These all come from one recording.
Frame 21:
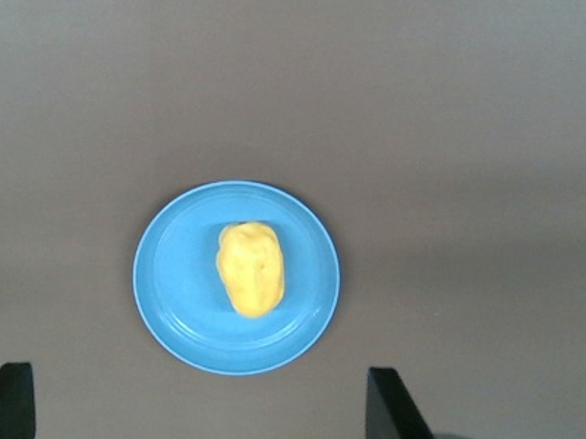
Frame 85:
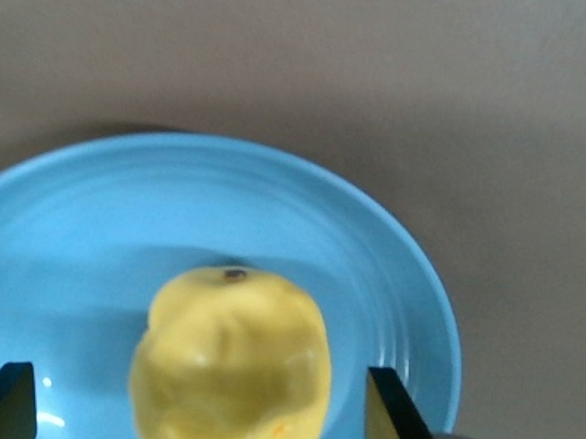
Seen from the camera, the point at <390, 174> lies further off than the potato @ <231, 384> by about 4.1 cm.
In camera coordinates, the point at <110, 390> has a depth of 20.4 cm.
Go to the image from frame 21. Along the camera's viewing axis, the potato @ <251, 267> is 50.8 cm out.
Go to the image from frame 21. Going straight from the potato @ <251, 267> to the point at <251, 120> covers 13.6 cm.
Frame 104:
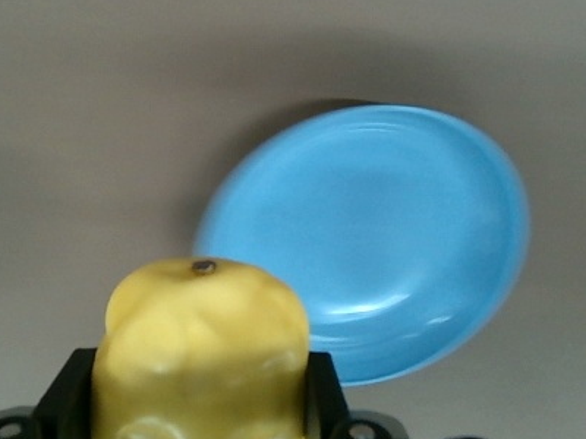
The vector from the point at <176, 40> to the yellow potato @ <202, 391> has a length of 20.7 cm.
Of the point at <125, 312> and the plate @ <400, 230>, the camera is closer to the point at <125, 312>.
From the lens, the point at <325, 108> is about 32.1 cm away.
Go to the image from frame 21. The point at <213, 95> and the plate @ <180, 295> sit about 19.9 cm from each other.
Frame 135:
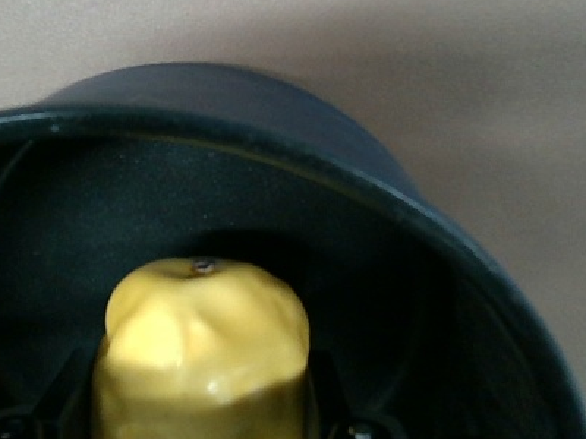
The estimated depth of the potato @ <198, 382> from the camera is 13.2 cm.
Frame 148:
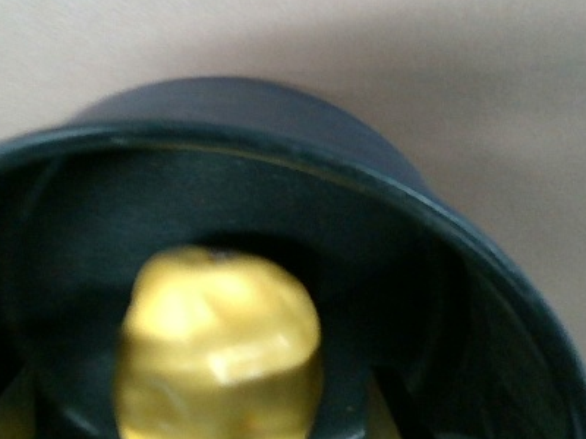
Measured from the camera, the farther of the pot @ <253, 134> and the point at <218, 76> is the point at <218, 76>.
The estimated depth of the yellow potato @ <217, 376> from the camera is 15.0 cm.
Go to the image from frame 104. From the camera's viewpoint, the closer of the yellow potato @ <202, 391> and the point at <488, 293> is the yellow potato @ <202, 391>.
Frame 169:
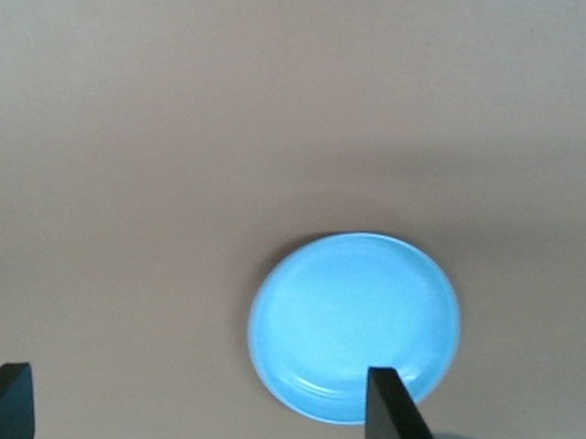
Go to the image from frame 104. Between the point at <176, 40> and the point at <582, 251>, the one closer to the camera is the point at <176, 40>.
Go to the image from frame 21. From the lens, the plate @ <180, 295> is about 56.3 cm away.
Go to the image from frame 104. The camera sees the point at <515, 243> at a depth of 36.4 cm.
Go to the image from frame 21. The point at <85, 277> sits 55.9 cm from the camera.
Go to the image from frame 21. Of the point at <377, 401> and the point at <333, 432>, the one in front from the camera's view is the point at <377, 401>.
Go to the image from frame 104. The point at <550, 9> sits 31.7 cm from the camera.
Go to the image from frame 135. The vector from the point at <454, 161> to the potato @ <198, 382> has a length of 9.8 cm.
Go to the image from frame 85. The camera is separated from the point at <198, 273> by 18.0 cm.
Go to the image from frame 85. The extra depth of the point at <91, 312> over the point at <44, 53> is 3.0 cm.
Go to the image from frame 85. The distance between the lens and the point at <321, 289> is 19.9 cm.
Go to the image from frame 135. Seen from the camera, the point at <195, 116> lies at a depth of 8.4 cm.
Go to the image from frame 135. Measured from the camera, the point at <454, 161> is 17.4 cm away.
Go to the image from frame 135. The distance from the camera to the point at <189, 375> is 13.1 cm.
